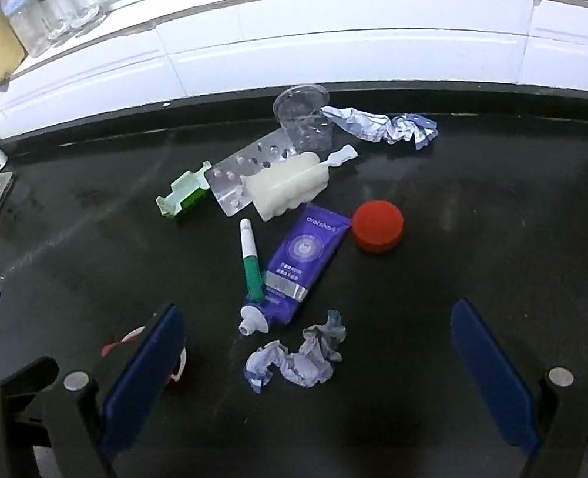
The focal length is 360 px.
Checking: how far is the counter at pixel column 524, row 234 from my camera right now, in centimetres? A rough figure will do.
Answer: 31
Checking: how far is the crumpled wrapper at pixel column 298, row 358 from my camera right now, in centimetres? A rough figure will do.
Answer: 28
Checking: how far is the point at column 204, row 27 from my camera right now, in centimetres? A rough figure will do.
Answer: 37
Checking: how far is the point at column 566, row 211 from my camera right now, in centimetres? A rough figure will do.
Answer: 31
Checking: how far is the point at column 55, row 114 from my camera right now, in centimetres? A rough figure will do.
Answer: 52
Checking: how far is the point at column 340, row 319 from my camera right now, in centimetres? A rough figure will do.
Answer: 30
